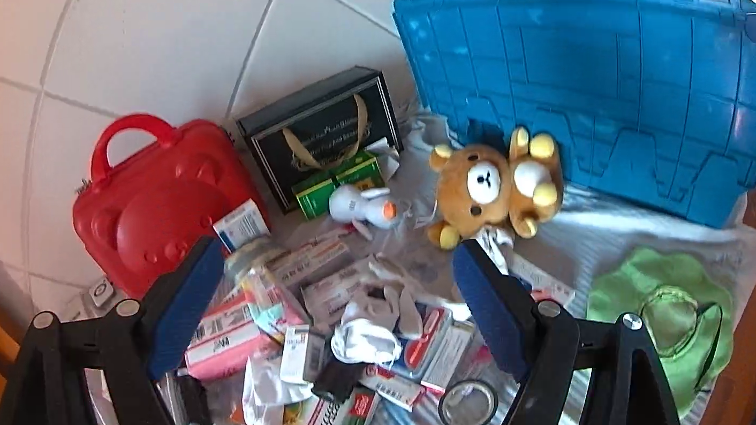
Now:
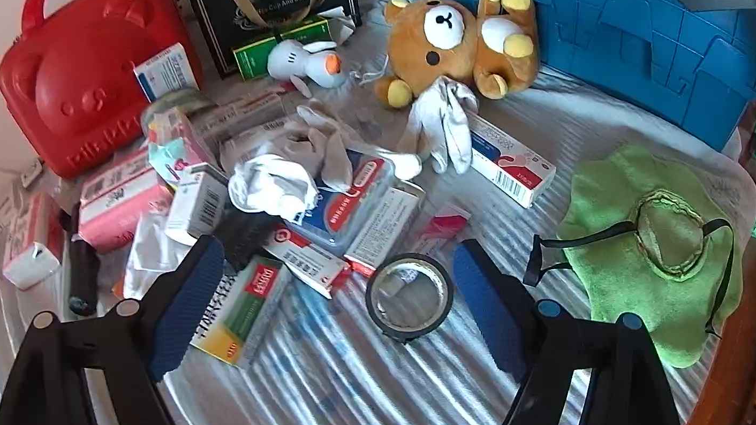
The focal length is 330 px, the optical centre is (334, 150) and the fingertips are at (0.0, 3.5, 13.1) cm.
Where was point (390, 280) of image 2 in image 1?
[454, 396]
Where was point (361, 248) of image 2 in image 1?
[432, 376]
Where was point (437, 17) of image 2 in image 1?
[478, 178]
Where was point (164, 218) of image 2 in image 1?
[275, 365]
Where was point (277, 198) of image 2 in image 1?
[371, 353]
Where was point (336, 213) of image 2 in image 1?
[413, 354]
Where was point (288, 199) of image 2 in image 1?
[381, 354]
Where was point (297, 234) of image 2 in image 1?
[383, 369]
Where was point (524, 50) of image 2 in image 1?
[550, 199]
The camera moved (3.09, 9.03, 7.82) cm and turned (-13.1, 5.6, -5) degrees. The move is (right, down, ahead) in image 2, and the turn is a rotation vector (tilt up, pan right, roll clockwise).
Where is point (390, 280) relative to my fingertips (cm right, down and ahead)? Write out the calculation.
Match in image 1: (454, 396)
Lens distortion: too large to triangulate
Estimated depth ≈ 20.7 cm
Right of the camera ≈ 3.8 cm
Down from the camera ≈ 8.7 cm
Offset = (right, down, depth) − fingertips = (3.8, 8.7, 20.7) − (0.0, 3.5, 13.1) = (3.8, 5.2, 7.6) cm
Between the fingers? no
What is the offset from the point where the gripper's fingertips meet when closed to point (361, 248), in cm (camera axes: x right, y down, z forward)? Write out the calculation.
Match in image 1: (432, 376)
Lens distortion: too large to triangulate
Estimated depth ≈ 22.2 cm
Right of the camera ≈ 1.9 cm
Down from the camera ≈ 6.8 cm
Offset = (right, down, depth) − fingertips = (1.9, 6.8, 22.2) − (0.0, 3.5, 13.1) = (1.9, 3.3, 9.1) cm
Between the fingers? no
